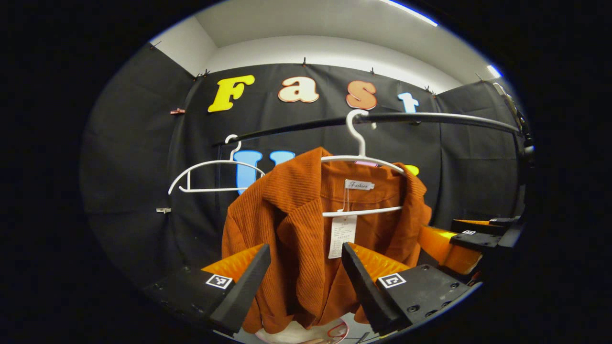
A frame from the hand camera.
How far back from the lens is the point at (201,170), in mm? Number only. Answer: 739
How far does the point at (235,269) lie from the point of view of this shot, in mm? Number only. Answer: 86
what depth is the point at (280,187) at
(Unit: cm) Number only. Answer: 19.5
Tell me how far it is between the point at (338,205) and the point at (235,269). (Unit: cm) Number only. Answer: 18.9
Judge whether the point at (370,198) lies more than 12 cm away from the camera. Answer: yes
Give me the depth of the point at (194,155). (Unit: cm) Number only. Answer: 73.7
